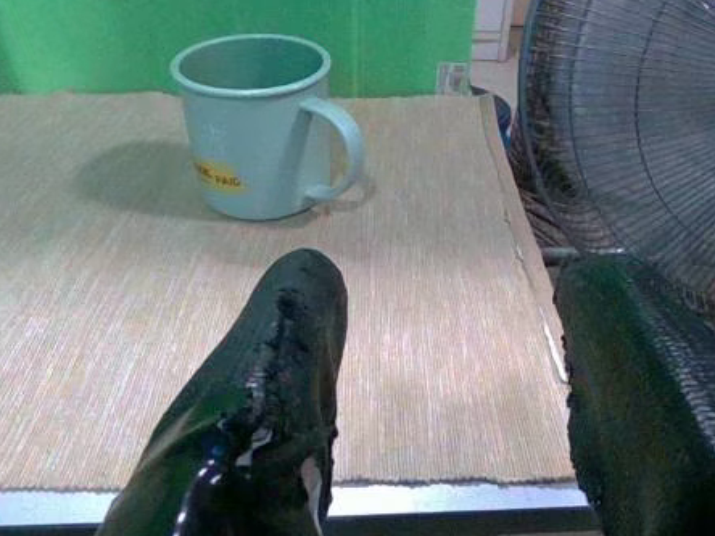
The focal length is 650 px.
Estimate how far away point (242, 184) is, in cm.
33.8
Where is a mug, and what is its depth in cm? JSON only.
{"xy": [263, 115], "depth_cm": 31.4}
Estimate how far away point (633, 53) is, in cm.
49.5
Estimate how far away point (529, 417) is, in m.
0.251
